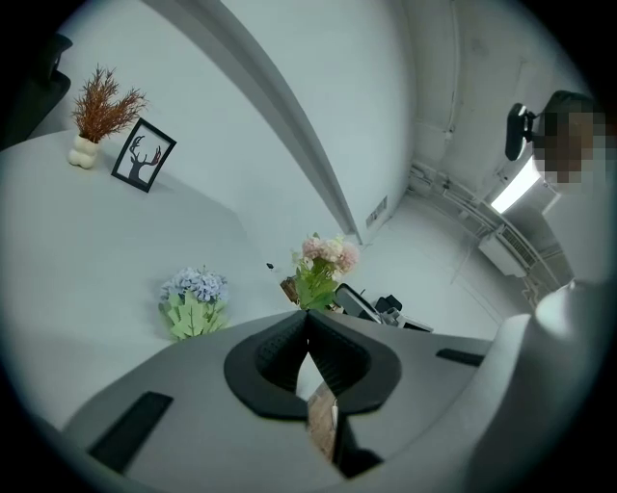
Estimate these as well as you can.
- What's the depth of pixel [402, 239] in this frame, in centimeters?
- 244.7 centimeters
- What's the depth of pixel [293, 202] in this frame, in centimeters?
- 121.2 centimeters
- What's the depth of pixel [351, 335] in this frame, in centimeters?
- 6.9 centimeters
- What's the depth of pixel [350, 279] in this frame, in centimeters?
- 263.6 centimeters
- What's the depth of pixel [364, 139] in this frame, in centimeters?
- 101.6 centimeters
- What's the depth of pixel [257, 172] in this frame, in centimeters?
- 85.7 centimeters
